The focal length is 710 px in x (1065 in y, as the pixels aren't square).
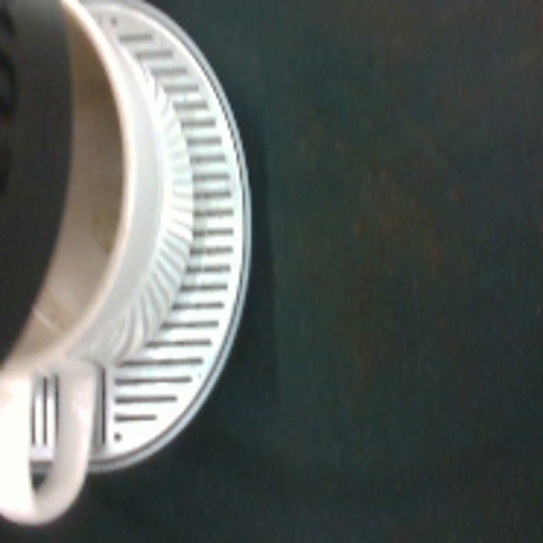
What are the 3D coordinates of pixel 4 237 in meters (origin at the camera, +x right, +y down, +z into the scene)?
(-0.052, -0.004, 0.143)

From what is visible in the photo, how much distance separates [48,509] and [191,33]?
17.1 cm

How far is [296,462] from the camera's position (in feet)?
1.167

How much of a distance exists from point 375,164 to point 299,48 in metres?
0.055

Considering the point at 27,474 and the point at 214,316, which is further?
the point at 214,316

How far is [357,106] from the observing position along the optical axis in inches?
14.12

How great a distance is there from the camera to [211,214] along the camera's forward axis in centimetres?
34.0

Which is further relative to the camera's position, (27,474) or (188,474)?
(188,474)

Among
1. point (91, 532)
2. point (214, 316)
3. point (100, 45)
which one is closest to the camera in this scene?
point (100, 45)

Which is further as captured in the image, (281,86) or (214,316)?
(281,86)

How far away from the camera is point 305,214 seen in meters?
0.359

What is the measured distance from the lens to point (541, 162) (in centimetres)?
34.8

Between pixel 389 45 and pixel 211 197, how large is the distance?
10.4cm

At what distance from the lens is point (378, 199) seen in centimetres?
35.6

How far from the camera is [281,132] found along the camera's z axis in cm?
36.2

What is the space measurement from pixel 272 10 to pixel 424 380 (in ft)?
0.479

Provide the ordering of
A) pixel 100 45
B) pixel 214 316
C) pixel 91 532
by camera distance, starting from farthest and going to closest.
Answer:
pixel 91 532 > pixel 214 316 > pixel 100 45

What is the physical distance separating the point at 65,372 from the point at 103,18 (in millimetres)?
116

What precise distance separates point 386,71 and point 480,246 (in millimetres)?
74

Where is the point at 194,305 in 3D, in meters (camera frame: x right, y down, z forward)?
(-0.036, 0.011, 0.339)

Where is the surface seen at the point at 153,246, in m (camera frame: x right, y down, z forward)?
(-0.050, -0.007, 0.303)

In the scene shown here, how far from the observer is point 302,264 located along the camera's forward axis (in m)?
0.359

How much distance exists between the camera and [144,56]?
0.344 m
